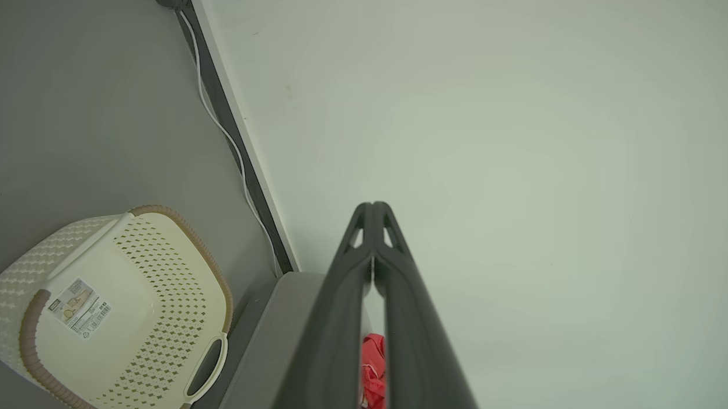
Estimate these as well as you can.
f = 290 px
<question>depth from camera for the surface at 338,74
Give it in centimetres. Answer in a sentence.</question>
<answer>The depth of the surface at 338,74 is 55.1 cm.</answer>
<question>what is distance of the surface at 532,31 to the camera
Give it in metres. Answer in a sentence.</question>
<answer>Looking through the camera, the surface at 532,31 is about 0.459 m away.</answer>
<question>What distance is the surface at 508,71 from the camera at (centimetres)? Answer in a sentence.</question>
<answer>The depth of the surface at 508,71 is 50.4 cm.</answer>
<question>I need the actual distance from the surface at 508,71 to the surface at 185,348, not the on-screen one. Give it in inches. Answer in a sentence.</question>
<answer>The surface at 508,71 and the surface at 185,348 sit about 28.4 in from each other.</answer>
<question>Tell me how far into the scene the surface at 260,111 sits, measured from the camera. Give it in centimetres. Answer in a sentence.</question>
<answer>The distance from the camera to the surface at 260,111 is 62.6 cm.</answer>
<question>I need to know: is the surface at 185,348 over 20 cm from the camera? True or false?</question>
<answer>True</answer>
